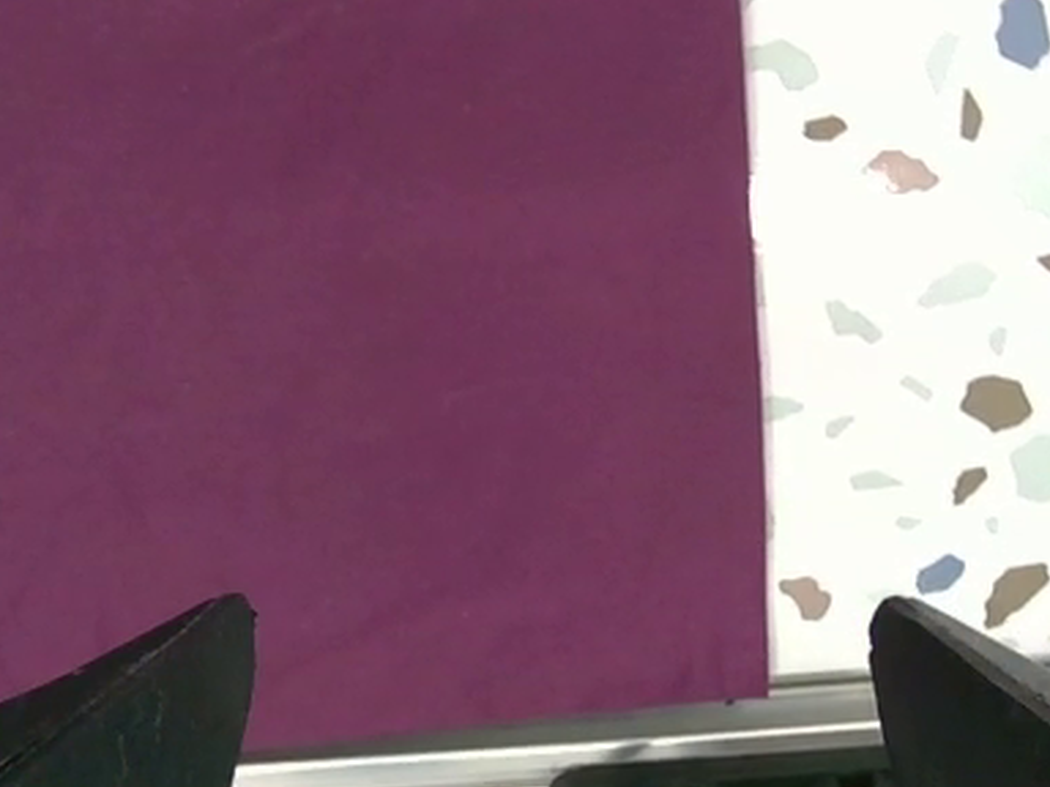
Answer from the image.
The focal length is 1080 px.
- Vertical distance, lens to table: 10.8 inches
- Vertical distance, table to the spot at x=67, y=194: 0.0 inches
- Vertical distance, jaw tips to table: 5.9 inches
